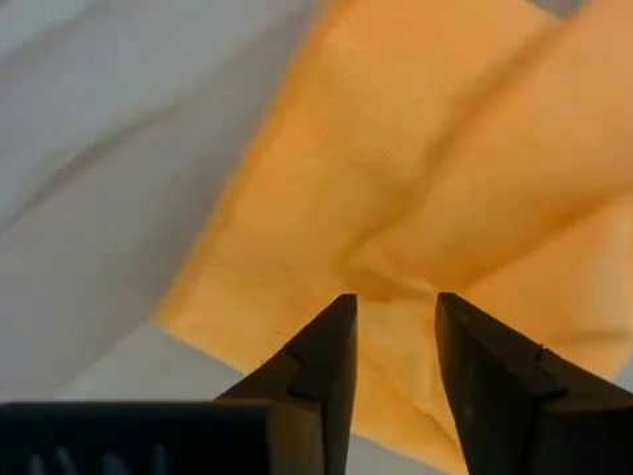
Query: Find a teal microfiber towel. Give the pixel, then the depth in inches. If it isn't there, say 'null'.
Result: null
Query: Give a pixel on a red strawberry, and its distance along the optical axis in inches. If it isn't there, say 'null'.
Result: null
Query: Point to a ridge. If it isn't there, say 'null'.
Result: (392, 285)
